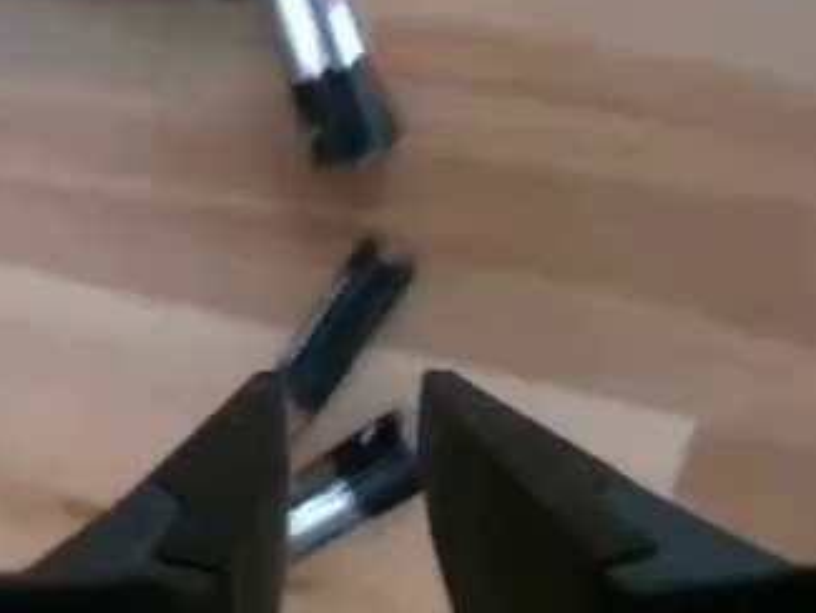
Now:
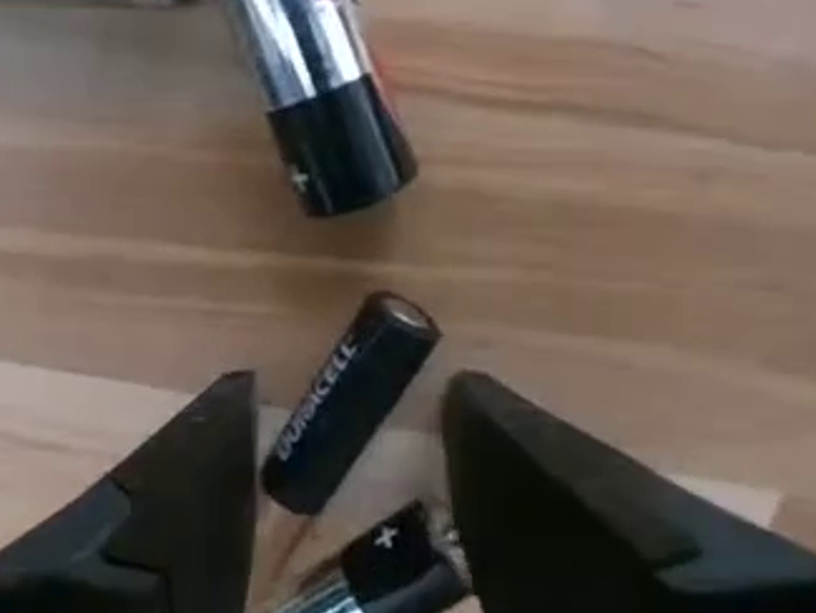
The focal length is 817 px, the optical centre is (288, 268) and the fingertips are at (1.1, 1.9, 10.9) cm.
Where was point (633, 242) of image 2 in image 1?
[573, 201]
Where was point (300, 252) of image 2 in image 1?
[306, 199]
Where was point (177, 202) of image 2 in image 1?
[210, 155]
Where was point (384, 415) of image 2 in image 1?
[370, 335]
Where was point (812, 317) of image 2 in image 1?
[721, 271]
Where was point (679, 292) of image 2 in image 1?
[613, 242]
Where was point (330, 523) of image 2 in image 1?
[326, 422]
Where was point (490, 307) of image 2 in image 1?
[456, 250]
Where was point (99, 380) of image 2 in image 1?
[148, 298]
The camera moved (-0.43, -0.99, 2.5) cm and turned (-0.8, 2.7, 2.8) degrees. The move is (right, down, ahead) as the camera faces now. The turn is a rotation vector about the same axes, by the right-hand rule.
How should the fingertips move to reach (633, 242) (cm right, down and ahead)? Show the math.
In image 1: (573, 201)
Lens distortion: small
Without the rotation = (573, 201) rotated by (0.8, -2.7, -2.8) degrees = (527, 178)
Shift in x = 527 - 633 = -106 px
Pixels from centre = 527 - 288 = 239 px
Depth = (focal length * move right - pixels from centre * move ahead) / shift = (817 * (-0.43) - 239 * 2.5) / (-106) = (-351.31 - 597.5) / (-106) = -948.81 / (-106) = 9.0 cm
Right of the camera = (x - centre x) * depth / focal length = (633 - 288) * 9.0 / 817 = 3.8 cm
Down from the camera = (y - centre y) * depth / focal length = (242 - 268) * 9.0 / 817 = -0.3 cm
From the fingertips = (right, down, depth) - fingertips = (3.8, -0.3, 9.0) - (1.1, 1.9, 10.9) = (2.7, -2.2, -1.9) cm
Between the fingers? no
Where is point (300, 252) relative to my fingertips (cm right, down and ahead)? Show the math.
In image 1: (306, 199)
Lens distortion: small
Without the rotation = (306, 199) rotated by (0.8, -2.7, -2.8) degrees = (264, 188)
Shift in y = 188 - 252 = -64 px
Pixels from centre = 188 - 268 = -80 px
Depth = (focal length * move down - pixels from centre * move ahead) / shift = (817 * (-0.99) - (-80) * 2.5) / (-64) = (-808.83 - (-200)) / (-64) = -608.83 / (-64) = 9.5 cm
Right of the camera = (x - centre x) * depth / focal length = (300 - 288) * 9.5 / 817 = 0.1 cm
Down from the camera = (y - centre y) * depth / focal length = (252 - 268) * 9.5 / 817 = -0.2 cm
From the fingertips = (right, down, depth) - fingertips = (0.1, -0.2, 9.5) - (1.1, 1.9, 10.9) = (-1.0, -2.1, -1.4) cm
Between the fingers? no
